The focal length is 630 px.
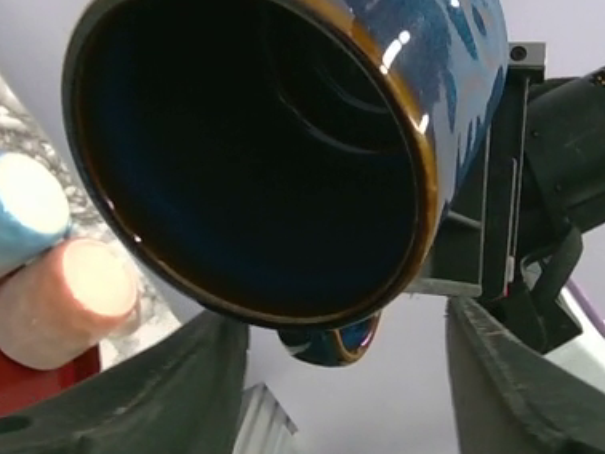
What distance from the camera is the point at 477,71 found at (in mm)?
106

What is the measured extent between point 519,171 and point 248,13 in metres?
0.128

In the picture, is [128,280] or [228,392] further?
[128,280]

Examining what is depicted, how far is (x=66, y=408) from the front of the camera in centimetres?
8.5

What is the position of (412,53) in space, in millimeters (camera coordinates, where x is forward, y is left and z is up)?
(85, -15, 24)

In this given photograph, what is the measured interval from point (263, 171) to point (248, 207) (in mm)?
10

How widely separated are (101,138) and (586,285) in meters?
0.728

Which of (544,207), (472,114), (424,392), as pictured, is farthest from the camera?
(424,392)

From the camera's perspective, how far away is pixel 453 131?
9.3cm

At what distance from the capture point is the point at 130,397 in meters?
0.088

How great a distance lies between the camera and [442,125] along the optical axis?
0.089m

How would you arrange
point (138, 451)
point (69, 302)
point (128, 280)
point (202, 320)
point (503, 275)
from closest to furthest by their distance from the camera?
point (138, 451), point (202, 320), point (503, 275), point (69, 302), point (128, 280)

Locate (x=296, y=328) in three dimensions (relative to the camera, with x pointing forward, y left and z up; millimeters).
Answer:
(109, 1, -18)

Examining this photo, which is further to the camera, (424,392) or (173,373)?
(424,392)

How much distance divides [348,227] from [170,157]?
37mm

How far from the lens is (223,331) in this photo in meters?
0.123

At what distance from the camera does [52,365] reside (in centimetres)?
55.8

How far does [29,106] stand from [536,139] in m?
0.661

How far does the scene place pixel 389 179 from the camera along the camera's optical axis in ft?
0.441

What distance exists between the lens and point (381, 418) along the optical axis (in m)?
0.859

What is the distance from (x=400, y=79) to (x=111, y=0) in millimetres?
43

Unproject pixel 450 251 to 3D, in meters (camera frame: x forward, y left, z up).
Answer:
(0.209, -0.050, -0.008)
